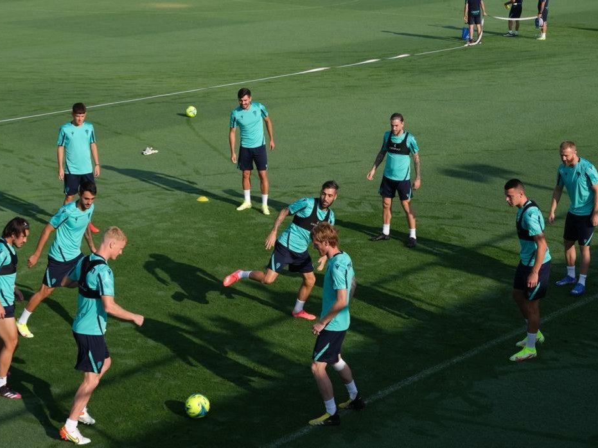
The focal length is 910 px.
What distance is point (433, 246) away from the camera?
14.8 metres

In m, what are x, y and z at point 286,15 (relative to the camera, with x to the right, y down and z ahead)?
(-0.57, -9.81, 42.60)

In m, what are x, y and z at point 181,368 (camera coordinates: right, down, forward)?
(-1.38, 1.70, 10.59)

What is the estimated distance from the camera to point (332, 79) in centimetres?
2811

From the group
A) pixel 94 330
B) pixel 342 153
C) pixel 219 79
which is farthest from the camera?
pixel 219 79

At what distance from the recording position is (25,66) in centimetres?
3066

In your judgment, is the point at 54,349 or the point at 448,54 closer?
the point at 54,349

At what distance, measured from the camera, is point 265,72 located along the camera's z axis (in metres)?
29.2

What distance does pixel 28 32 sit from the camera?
3802cm

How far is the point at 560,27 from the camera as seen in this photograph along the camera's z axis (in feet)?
124

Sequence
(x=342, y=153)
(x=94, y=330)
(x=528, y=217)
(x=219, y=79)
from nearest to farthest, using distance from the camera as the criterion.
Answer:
(x=94, y=330)
(x=528, y=217)
(x=342, y=153)
(x=219, y=79)

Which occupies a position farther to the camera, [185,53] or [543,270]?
[185,53]

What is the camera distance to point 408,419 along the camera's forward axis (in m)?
9.53

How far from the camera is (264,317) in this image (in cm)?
1206

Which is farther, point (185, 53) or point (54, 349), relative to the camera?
point (185, 53)

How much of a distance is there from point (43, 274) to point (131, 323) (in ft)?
8.21

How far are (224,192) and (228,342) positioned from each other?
6.61 metres

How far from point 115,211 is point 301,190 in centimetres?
368

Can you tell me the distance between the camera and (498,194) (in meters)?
17.5

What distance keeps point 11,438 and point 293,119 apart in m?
15.3

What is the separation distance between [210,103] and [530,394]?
16.5 m

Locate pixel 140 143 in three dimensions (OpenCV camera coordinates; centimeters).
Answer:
(-370, -189, 2114)

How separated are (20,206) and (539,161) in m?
10.8
